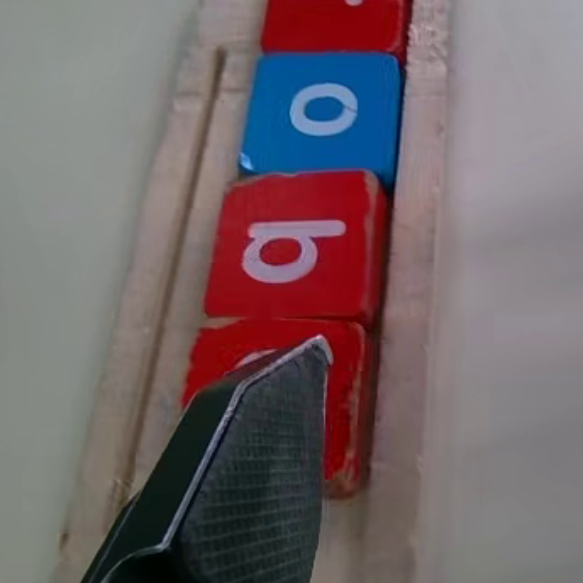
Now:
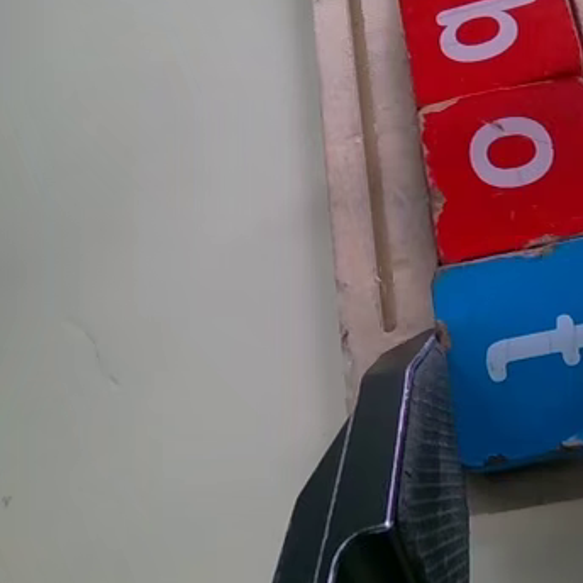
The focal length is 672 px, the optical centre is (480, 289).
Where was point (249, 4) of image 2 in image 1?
[98, 162]
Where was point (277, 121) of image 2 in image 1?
[83, 288]
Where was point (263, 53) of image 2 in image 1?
[94, 215]
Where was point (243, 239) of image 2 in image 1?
[7, 406]
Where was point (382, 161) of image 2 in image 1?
[161, 357]
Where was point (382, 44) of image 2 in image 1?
[201, 235]
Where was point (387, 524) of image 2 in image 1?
on the gripper
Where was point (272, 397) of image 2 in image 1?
out of view
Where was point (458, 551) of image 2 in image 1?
on the gripper
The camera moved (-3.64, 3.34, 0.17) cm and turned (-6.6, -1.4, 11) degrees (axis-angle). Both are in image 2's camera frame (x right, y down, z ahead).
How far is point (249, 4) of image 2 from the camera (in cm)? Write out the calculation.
In image 1: (98, 162)
Lens distortion: small
Corrected for the turn = (98, 162) rotated by (6.6, 1.4, -11) degrees = (86, 158)
Shift in x = 86 − 249 = -163 px
Pixels from centre = 86 − 480 = -394 px
Depth = (focal length × move right − pixels from centre × move ahead) / shift = (672 × (-3.64) − (-394) × 0.17) / (-163) = (-2446.08 − (-66.98)) / (-163) = -2379.1 / (-163) = 14.6 cm
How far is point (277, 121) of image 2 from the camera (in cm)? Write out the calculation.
In image 1: (83, 288)
Lens distortion: too large to triangulate
Depth ≈ 13.5 cm
